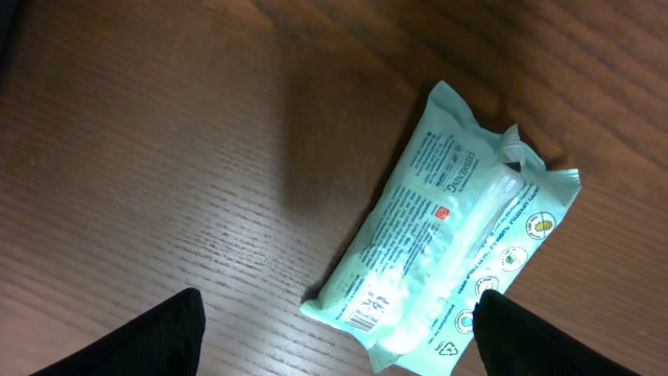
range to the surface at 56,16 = 153 millimetres
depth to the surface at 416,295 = 158 millimetres
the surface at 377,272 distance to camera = 155 millimetres
